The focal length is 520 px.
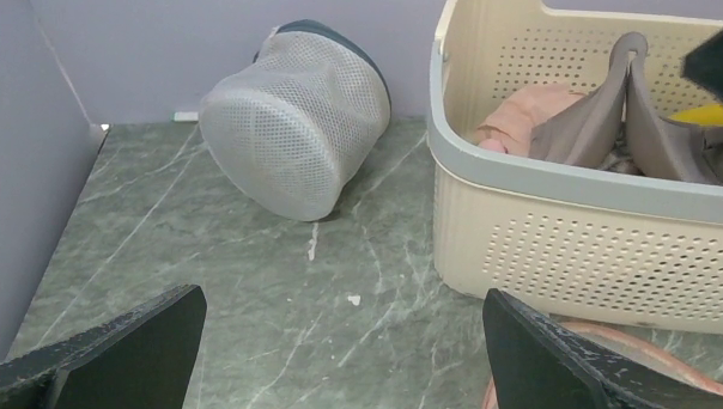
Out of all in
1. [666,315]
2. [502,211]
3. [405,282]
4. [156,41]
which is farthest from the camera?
[156,41]

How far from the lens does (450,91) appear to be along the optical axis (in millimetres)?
518

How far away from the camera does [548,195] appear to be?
0.342 metres

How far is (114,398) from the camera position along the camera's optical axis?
9.5cm

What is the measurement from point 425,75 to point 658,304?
0.362 meters

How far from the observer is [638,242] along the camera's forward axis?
14.25 inches

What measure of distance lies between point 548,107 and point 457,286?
8.68 inches

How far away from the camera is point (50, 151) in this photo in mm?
602

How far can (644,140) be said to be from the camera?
38.0 centimetres

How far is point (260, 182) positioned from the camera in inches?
20.15

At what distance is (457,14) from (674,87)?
25.5 cm

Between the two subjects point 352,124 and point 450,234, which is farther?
point 352,124

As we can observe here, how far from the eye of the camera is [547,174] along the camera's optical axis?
328mm

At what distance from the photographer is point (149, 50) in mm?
623

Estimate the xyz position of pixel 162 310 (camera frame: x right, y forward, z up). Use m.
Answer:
(-0.047, 0.119, -0.025)

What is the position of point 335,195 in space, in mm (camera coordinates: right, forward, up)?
(-25, 506, 8)

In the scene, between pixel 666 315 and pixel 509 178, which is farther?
pixel 666 315

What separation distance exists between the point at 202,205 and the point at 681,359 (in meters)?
0.501

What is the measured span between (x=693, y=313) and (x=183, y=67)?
596 millimetres

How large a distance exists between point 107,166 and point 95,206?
0.064m

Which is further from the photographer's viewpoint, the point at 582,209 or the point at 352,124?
the point at 352,124

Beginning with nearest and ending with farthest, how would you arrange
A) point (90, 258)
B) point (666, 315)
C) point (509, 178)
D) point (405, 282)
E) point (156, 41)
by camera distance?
point (509, 178), point (666, 315), point (405, 282), point (90, 258), point (156, 41)

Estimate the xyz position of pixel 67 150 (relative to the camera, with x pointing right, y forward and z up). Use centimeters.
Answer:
(-35.9, 63.4, 6.6)
